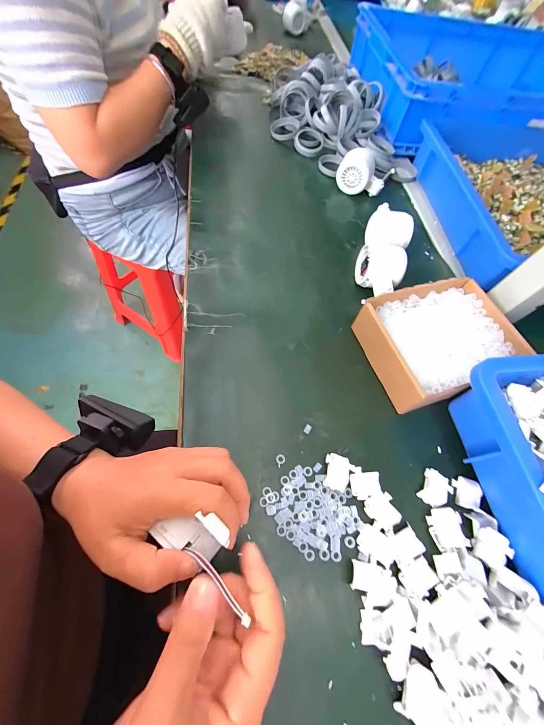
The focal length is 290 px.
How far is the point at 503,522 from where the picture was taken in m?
0.280

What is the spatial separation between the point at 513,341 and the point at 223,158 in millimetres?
565

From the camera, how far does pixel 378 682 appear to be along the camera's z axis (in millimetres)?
227

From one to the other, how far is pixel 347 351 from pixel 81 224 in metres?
0.688

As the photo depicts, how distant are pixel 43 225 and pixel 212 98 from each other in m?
1.193

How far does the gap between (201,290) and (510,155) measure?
2.464ft

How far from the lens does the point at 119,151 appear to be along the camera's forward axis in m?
0.463

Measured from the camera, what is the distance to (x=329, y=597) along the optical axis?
0.250 meters

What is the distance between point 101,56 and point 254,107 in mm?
343

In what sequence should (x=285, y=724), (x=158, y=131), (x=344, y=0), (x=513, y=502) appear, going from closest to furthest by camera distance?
(x=285, y=724) < (x=513, y=502) < (x=158, y=131) < (x=344, y=0)

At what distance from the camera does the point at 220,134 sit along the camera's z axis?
0.589m

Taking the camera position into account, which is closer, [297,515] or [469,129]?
[297,515]

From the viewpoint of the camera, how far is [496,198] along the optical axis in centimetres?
51.1

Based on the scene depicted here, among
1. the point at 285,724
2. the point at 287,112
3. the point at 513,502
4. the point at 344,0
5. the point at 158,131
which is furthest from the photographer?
the point at 344,0

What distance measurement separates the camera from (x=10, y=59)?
0.378 meters

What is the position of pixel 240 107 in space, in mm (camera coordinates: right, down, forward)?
(-71, -568, 641)

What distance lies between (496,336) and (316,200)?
372 millimetres

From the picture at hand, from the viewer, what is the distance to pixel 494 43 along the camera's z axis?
2.423 feet

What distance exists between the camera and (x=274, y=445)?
0.302 m

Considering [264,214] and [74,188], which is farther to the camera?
[74,188]

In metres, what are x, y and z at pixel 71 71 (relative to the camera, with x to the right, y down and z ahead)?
(-0.273, -0.396, 0.392)

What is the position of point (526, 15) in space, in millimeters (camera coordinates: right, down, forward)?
(974, -1331, 1104)

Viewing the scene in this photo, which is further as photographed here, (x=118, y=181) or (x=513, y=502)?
(x=118, y=181)
